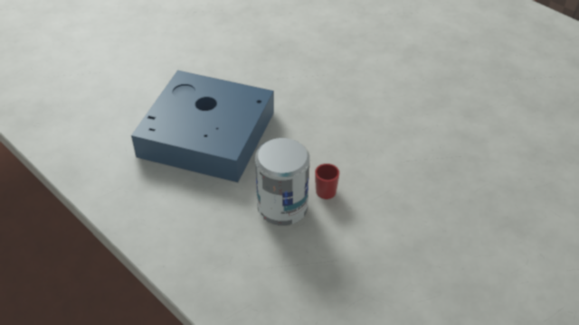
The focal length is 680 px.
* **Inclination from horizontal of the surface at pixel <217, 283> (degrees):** 0
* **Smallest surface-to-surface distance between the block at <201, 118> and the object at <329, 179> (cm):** 11.3
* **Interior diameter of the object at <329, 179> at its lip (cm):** 3.1
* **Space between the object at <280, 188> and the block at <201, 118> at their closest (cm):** 4.7
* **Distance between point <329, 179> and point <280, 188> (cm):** 13.0
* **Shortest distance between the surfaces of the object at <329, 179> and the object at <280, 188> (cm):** 1.7
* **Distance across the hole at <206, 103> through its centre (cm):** 3.5
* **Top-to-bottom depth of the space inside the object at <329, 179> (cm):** 3.7
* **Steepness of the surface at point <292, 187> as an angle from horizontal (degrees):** 90
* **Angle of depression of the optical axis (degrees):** 46
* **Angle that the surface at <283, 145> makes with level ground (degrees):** 0
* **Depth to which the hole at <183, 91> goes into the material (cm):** 0.4
